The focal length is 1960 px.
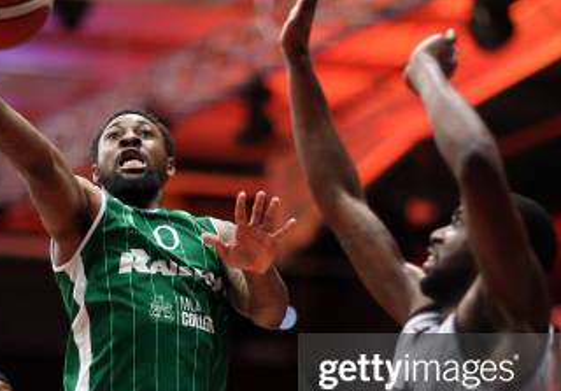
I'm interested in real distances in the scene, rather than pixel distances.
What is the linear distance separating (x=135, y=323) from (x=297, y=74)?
101 centimetres

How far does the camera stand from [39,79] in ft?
51.9

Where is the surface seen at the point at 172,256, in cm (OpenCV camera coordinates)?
(-29, 16, 518)

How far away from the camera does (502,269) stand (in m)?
3.71

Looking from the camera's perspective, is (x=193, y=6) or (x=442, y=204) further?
(x=442, y=204)

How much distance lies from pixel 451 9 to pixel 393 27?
2.17ft

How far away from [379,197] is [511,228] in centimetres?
1304

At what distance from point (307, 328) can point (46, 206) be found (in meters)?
13.7

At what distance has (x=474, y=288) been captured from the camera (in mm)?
3866

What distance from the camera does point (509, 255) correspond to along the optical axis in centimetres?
371

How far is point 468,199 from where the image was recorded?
3699mm

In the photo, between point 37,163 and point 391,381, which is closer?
point 391,381

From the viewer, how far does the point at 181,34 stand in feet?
50.5

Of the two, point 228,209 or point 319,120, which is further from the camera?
point 228,209

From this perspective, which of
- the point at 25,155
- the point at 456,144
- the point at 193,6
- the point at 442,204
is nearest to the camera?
the point at 456,144

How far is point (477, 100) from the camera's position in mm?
13721

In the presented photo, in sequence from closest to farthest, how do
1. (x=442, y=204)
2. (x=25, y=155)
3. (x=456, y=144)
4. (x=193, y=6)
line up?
(x=456, y=144)
(x=25, y=155)
(x=193, y=6)
(x=442, y=204)

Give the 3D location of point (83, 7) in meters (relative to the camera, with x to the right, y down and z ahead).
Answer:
(-1.41, -1.34, 14.00)

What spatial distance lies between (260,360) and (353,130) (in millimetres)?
4271

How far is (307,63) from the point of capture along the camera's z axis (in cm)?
437

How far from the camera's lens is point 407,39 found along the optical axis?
14.8 meters

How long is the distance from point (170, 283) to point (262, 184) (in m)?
12.4

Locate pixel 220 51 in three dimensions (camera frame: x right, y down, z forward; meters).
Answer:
(-0.41, -0.97, 13.24)
